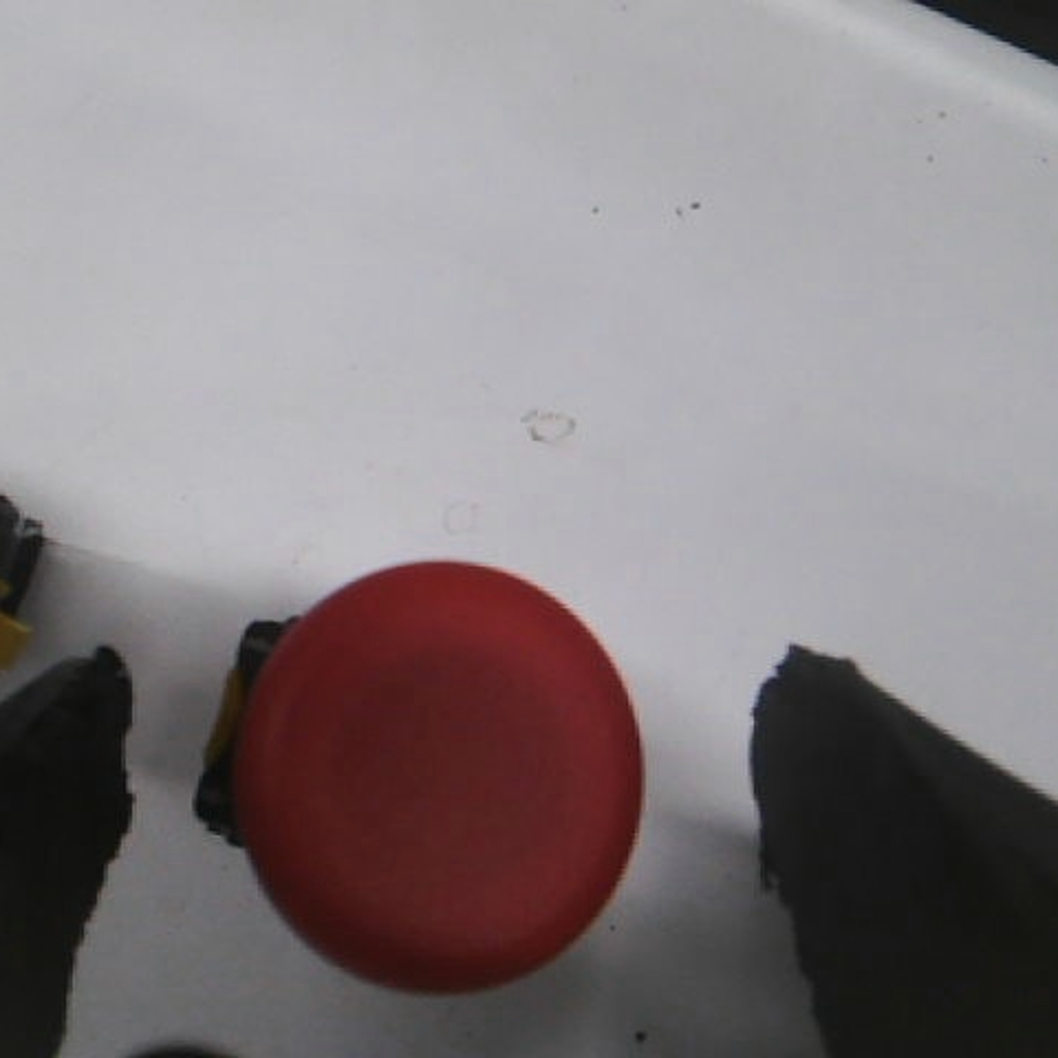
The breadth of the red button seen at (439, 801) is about 4 centimeters.
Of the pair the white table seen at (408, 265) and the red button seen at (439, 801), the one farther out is the white table.
